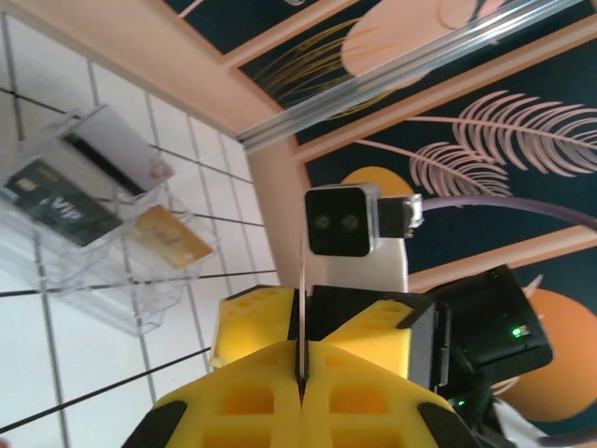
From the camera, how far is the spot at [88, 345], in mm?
348 mm
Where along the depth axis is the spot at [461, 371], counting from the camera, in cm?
25.4 cm
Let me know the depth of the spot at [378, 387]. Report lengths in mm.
70 mm
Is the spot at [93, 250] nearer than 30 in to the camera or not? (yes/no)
yes
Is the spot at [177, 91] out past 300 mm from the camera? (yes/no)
yes
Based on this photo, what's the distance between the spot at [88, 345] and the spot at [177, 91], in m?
0.454 m
